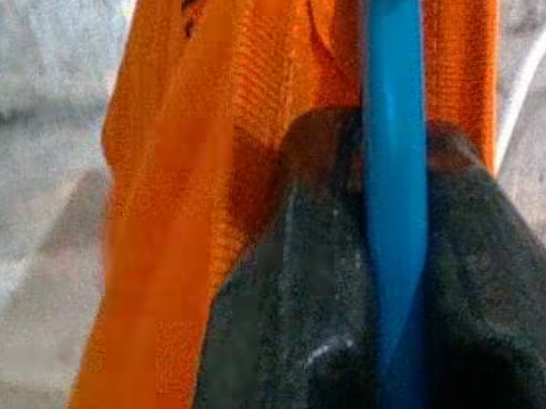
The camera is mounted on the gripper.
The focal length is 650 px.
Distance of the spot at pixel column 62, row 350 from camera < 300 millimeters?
No.
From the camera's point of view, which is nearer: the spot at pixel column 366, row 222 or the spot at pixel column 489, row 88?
The spot at pixel column 366, row 222.
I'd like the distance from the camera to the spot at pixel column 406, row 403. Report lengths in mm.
About 65 millimeters.
